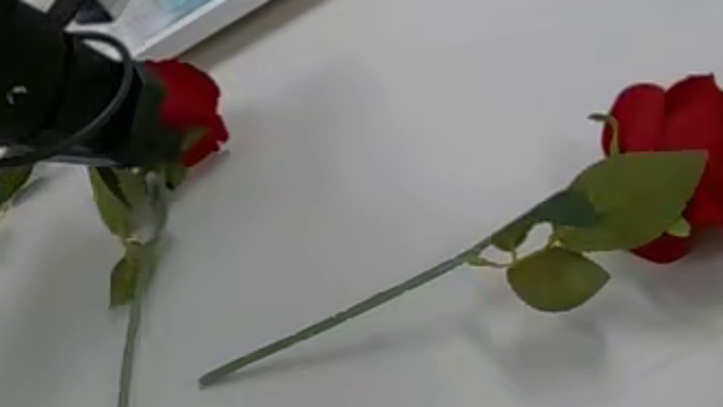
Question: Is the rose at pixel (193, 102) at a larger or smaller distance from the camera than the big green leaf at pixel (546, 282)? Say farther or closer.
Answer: farther

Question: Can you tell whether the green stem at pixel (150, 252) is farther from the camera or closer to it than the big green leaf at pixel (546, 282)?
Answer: farther

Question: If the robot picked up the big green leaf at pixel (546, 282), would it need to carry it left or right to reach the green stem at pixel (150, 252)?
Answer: left

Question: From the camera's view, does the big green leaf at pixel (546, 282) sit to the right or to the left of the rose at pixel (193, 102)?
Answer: right

